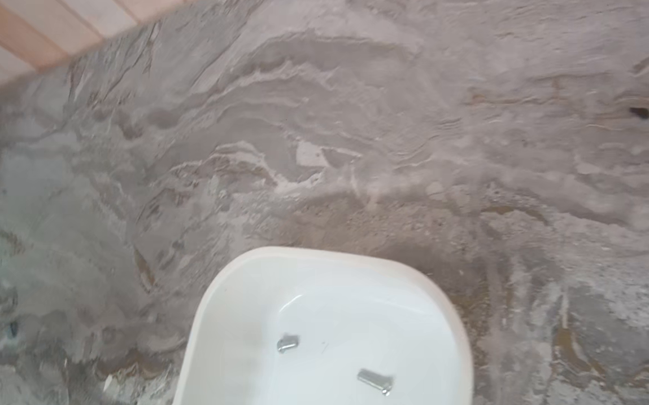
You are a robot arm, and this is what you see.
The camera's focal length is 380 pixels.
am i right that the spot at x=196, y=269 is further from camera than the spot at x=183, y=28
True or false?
False.
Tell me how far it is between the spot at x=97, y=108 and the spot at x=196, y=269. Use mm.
268
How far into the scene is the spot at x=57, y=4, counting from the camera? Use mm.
531
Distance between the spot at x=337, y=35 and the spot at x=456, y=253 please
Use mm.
218
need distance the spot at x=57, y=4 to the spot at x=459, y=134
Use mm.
537
